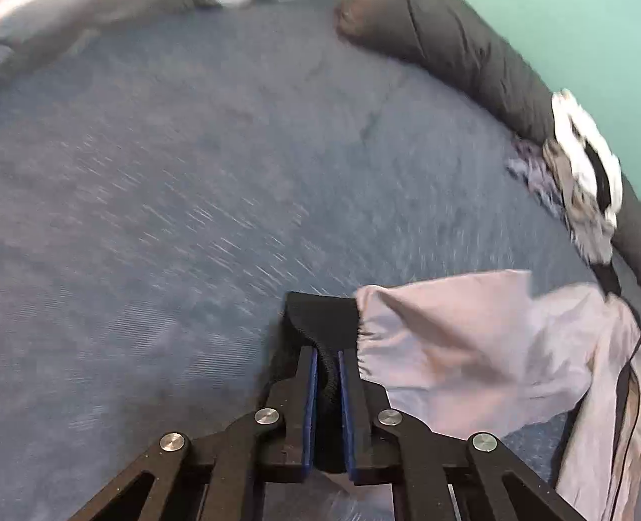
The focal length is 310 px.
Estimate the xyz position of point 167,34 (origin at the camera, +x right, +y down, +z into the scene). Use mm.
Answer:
(-237, -352, 336)

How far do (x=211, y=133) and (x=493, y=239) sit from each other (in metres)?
0.33

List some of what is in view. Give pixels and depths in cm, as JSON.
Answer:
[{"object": "blue bedspread", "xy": [150, 213], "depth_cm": 18.9}]

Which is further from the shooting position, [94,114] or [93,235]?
[94,114]

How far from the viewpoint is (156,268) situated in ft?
0.56

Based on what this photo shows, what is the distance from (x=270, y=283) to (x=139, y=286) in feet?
0.28

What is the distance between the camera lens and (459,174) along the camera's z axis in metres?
0.38

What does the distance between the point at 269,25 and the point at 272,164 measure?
0.43 m

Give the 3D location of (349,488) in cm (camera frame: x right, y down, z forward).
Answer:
(1.6, 13.0, 14.0)

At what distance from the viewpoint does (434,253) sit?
268mm

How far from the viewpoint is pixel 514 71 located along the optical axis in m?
0.53

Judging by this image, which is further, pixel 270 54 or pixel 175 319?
pixel 270 54

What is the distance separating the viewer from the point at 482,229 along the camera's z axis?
0.33 metres

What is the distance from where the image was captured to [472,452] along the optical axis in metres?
0.06

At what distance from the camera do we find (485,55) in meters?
0.50

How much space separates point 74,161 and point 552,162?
2.617 feet

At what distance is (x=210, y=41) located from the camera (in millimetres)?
359

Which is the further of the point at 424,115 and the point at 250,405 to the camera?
the point at 424,115
